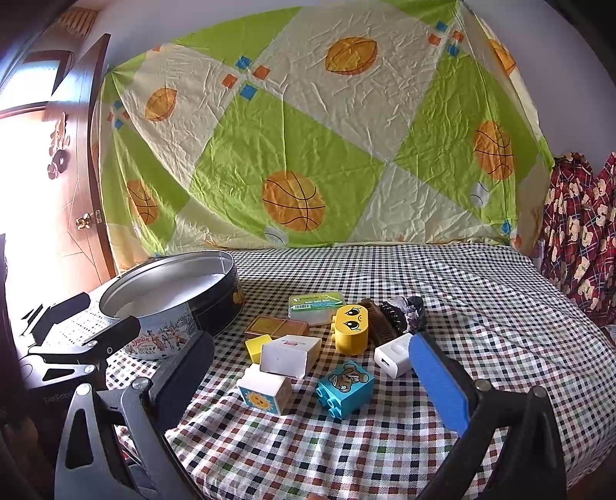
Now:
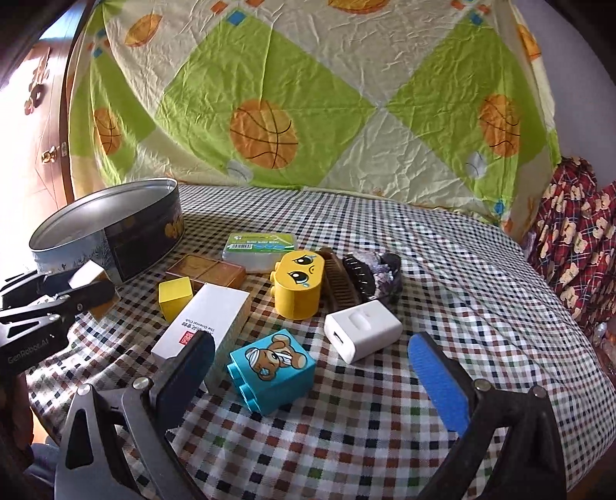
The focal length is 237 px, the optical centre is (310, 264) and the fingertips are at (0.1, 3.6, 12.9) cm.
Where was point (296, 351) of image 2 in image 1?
[361, 372]
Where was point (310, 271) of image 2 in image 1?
[359, 319]
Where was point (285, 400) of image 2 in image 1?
[356, 406]
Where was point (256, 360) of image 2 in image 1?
[337, 381]
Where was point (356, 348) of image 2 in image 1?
[398, 367]
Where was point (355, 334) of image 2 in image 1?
[396, 358]
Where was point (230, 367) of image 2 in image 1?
[319, 388]
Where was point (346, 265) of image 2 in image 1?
[383, 310]
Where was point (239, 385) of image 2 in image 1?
[327, 399]
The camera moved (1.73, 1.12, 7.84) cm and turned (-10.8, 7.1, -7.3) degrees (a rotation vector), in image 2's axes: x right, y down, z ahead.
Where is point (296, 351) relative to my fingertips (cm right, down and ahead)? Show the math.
In image 1: (361, 372)
Lens distortion: too large to triangulate
Estimated depth ≈ 12.7 cm
Right of the camera ≈ -0.8 cm
Down from the camera ≈ 4.9 cm
From the fingertips = (right, down, depth) − fingertips = (-0.8, 4.9, 12.7) − (0.1, 3.6, 12.9) = (-0.9, 1.3, -0.2) cm
Between the fingers? maybe
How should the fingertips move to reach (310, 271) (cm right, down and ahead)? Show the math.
In image 1: (359, 319)
Lens distortion: too large to triangulate
Estimated depth ≈ 19.6 cm
Right of the camera = (x − centre x) × depth ÷ focal length = (310 − 310) × 19.6 ÷ 237 = 0.0 cm
Down from the camera = (y − centre y) × depth ÷ focal length = (271 − 264) × 19.6 ÷ 237 = 0.6 cm
From the fingertips = (right, down, depth) − fingertips = (0.0, 0.6, 19.6) − (0.1, 3.6, 12.9) = (-0.1, -3.0, 6.7) cm
Between the fingers? no
